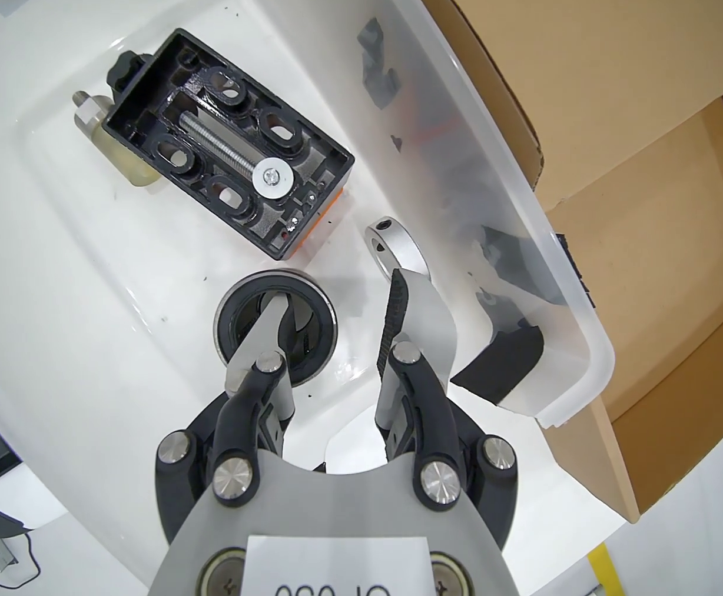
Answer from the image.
The nearer to the camera, of the tray at pixel (520, 220) and the black housing at pixel (229, 143), is the tray.
The spot at pixel (358, 55) appears at a camera distance of 12 cm.
In terms of distance to the camera, between the spot at pixel (290, 202) and the spot at pixel (618, 204) the larger belongs to the spot at pixel (618, 204).
From where the picture was taken, the spot at pixel (637, 488) is about 19 cm away.
The distance from the camera to the spot at pixel (162, 7) is 15 cm.
Along the camera's viewing axis, the spot at pixel (181, 380) is 17 cm out.
From the viewpoint of this photo, the spot at pixel (106, 487) is 17 cm away.
Between the tray at pixel (520, 220) and the black housing at pixel (229, 143), the distance is 13 cm.
